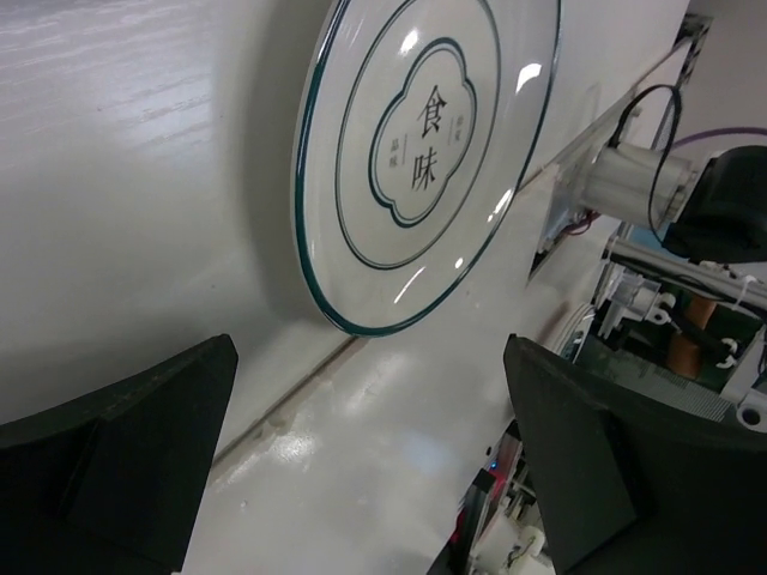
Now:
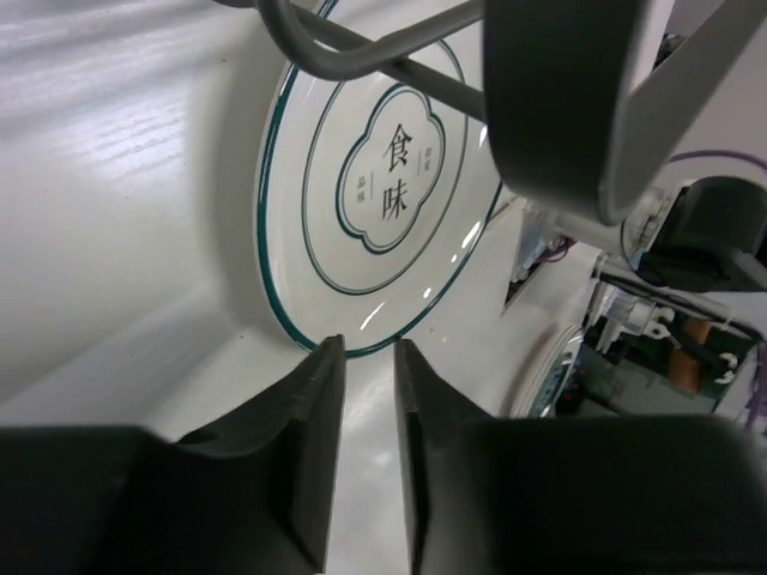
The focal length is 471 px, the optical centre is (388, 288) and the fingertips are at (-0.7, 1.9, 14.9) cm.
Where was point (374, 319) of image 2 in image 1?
[407, 292]
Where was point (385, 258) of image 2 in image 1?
[412, 231]
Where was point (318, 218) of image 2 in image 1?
[350, 183]
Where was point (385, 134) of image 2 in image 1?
[421, 95]
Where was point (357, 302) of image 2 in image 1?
[385, 277]
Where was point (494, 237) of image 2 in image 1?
[527, 200]
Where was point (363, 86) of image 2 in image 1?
[405, 38]
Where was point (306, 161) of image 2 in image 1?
[342, 117]
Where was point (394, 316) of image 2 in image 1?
[425, 290]
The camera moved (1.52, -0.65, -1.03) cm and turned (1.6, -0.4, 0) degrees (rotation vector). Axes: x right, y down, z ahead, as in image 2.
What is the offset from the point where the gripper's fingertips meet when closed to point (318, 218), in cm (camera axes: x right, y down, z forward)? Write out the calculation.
In image 1: (350, 183)
Lens distortion: small
With the camera's turn undone = (350, 183) rotated by (-1.6, 0.4, 0) degrees = (354, 197)
Parallax in x = 354 - 318 = 36 px
Pixels from centre = 354 - 388 = -34 px
Depth = (focal length * move right - pixels from centre * move ahead) / parallax = (471 * 1.52 - (-34) * (-1.03)) / 36 = (715.92 - 35.02) / 36 = 680.9 / 36 = 18.9 cm
Right of the camera = (x - centre x) * depth / focal length = (318 - 388) * 18.9 / 471 = -2.8 cm
Down from the camera = (y - centre y) * depth / focal length = (218 - 288) * 18.9 / 471 = -2.8 cm
Offset = (right, down, depth) - fingertips = (-2.8, -2.8, 18.9) - (-0.7, 1.9, 14.9) = (-2.1, -4.7, 4.0) cm
Between the fingers? no
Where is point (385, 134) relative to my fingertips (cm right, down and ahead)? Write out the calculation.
In image 1: (421, 95)
Lens distortion: small
With the camera's turn undone = (421, 95) rotated by (-1.6, 0.4, 0) degrees = (424, 110)
Parallax in x = 424 - 385 = 39 px
Pixels from centre = 424 - 388 = 36 px
Depth = (focal length * move right - pixels from centre * move ahead) / parallax = (471 * 1.52 - 36 * (-1.03)) / 39 = (715.92 - (-37.08)) / 39 = 753 / 39 = 19.3 cm
Right of the camera = (x - centre x) * depth / focal length = (385 - 388) * 19.3 / 471 = -0.1 cm
Down from the camera = (y - centre y) * depth / focal length = (134 - 288) * 19.3 / 471 = -6.3 cm
Offset = (right, down, depth) - fingertips = (-0.1, -6.3, 19.3) - (-0.7, 1.9, 14.9) = (0.6, -8.2, 4.4) cm
Between the fingers? no
